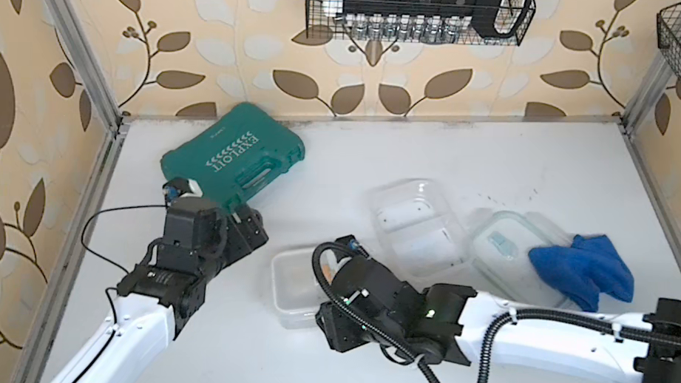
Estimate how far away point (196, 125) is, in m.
1.226
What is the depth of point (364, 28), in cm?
89.4
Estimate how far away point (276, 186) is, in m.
1.113
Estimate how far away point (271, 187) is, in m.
1.106
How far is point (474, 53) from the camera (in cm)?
113.5
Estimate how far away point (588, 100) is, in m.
1.224
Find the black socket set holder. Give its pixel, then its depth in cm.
(411, 6), 86.4 cm
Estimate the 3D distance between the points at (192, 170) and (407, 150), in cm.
45.8
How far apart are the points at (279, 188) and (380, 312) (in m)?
0.538
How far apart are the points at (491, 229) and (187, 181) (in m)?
0.578
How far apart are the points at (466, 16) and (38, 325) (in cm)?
91.6
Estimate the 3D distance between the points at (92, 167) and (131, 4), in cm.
38.1
